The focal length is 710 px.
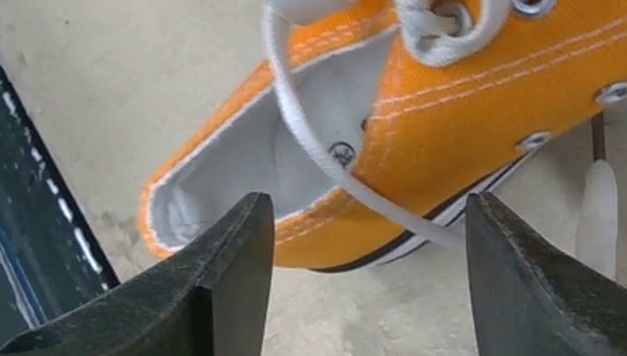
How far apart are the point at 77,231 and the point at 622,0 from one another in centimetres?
29.2

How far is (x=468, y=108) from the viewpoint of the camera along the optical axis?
133mm

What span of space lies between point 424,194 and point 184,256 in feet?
0.20

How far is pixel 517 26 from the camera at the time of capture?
12.4 cm

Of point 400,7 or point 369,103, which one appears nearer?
point 400,7

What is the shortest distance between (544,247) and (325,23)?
7.7cm

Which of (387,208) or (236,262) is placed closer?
(236,262)

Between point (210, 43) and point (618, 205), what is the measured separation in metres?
0.16

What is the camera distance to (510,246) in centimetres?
10.7

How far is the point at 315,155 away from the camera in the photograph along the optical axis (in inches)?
5.76

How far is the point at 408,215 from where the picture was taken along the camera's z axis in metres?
0.16

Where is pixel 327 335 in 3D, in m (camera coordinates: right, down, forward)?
(0.005, 0.055, 0.251)

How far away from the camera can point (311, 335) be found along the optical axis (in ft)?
0.84

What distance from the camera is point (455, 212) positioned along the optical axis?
17.0 centimetres

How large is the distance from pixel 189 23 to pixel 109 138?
0.254 feet

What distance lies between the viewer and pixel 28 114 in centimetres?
37.3

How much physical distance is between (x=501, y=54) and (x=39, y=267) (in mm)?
311

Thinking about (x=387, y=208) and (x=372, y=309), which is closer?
(x=387, y=208)

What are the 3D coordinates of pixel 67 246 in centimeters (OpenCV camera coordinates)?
(-11.8, 3.2, 35.6)

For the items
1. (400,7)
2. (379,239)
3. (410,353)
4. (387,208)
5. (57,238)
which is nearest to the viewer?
(400,7)

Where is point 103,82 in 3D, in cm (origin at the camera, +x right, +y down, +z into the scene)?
(-9.4, -4.3, 32.3)

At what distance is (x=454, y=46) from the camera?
0.411 feet

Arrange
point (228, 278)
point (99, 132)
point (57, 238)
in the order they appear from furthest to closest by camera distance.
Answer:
point (57, 238), point (99, 132), point (228, 278)
